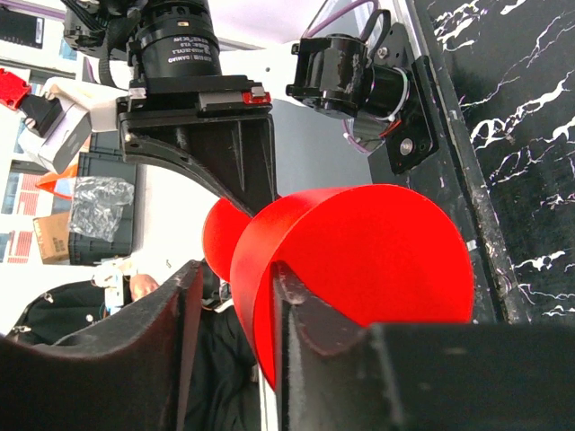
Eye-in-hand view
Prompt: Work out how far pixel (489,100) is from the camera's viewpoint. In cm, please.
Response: 39.8

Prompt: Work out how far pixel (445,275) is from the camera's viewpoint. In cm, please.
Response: 16.4

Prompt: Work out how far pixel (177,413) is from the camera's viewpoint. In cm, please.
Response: 9.4

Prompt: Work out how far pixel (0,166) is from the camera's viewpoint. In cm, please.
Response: 231.6

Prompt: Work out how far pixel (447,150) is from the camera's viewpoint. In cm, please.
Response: 44.1

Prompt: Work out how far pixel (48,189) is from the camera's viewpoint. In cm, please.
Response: 237.5

